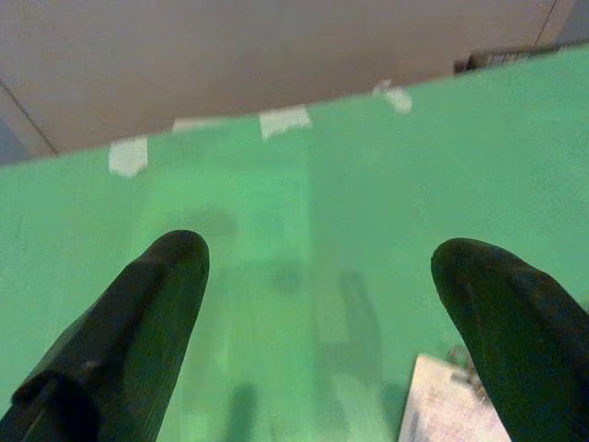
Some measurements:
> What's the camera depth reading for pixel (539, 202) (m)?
0.240
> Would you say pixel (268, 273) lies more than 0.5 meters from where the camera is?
no
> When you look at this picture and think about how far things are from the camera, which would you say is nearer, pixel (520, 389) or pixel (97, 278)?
pixel (520, 389)
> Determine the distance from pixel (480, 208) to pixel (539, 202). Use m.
0.037
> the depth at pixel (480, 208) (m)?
0.242
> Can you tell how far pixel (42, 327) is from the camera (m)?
0.224
